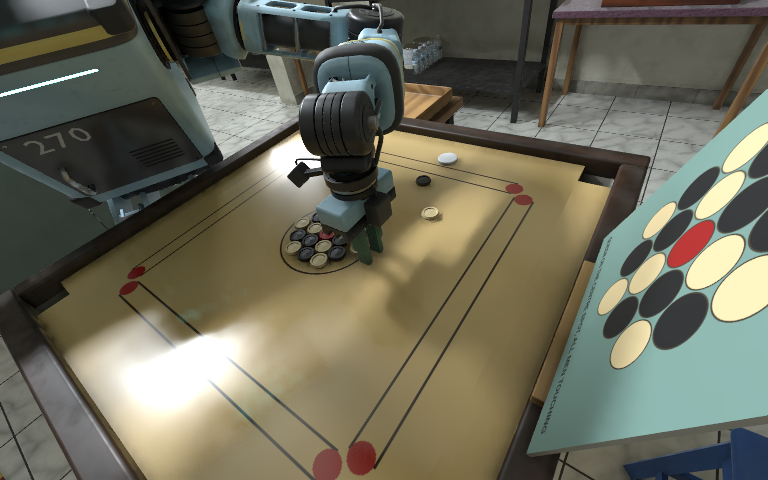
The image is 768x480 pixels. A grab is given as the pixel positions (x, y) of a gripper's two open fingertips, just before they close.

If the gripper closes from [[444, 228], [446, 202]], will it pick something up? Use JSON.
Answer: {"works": false, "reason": "misses"}

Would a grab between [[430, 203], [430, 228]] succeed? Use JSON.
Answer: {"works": true}

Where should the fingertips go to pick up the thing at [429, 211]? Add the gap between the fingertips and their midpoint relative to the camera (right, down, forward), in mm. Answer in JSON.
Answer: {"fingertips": [[416, 216], [446, 214]], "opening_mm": 51, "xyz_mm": [81, -42, 584]}

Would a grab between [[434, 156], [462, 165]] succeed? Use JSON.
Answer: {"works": true}

